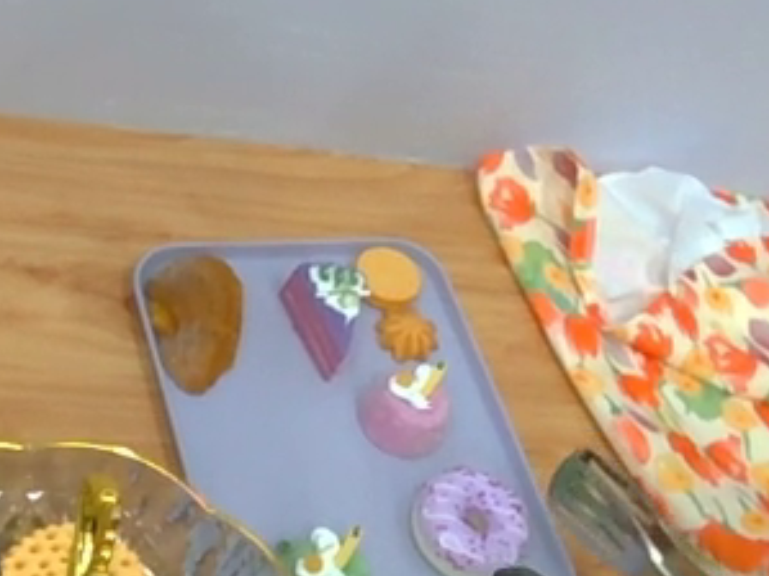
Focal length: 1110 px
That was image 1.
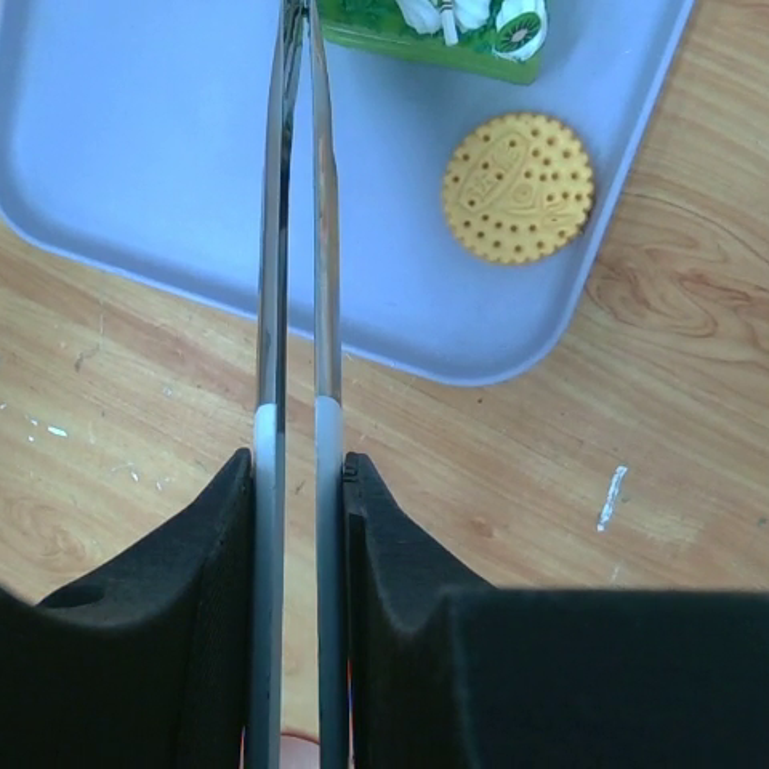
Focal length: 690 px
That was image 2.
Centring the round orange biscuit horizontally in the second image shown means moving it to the left.
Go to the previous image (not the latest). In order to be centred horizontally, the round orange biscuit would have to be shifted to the right.
